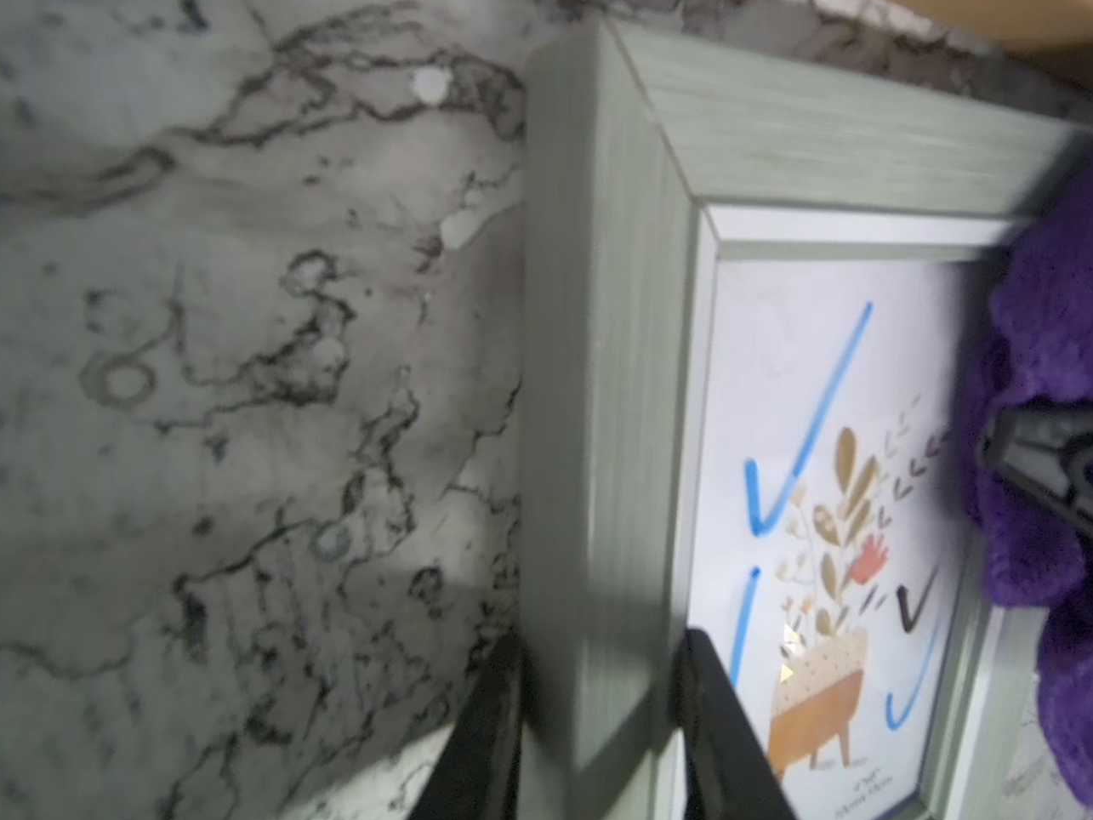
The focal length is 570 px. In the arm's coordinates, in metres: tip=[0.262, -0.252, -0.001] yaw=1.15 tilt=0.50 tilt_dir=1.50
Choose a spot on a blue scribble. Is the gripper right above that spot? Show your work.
Blue scribble: pixel (762, 526)
Going straight down, the gripper lands at: (571, 643)
Error right in the picture ≈ 0.032 m
Error up in the picture ≈ 0.017 m
Picture right, in the arm's axes = (cos(yaw), sin(yaw)) = (cos(1.15), sin(1.15)) = (0.408, 0.913)
Picture up, in the arm's axes = (-sin(yaw), cos(yaw)) = (-0.913, 0.408)
Move = error right · picture right + error up · picture up = 0.032 · (0.408, 0.913) + 0.017 · (-0.913, 0.408) = (-0.002, 0.036) m
New position = tip + move = (0.262, -0.252) + (-0.002, 0.036) = (0.260, -0.216) m
Distance to move = √((-0.002)² + 0.036²) = 0.036 m
Lined up (within 0.02 m)? 0.036 ≥ 0.02, so no
